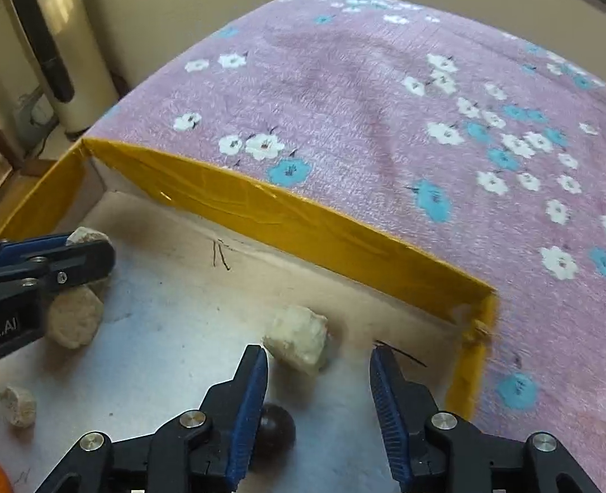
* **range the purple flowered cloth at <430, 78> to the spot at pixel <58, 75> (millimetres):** 1673
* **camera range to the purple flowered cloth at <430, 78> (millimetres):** 238
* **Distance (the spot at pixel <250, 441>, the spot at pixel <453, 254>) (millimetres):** 128
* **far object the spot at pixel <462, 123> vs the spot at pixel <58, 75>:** spot at pixel <58, 75>
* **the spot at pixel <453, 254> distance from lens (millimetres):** 159
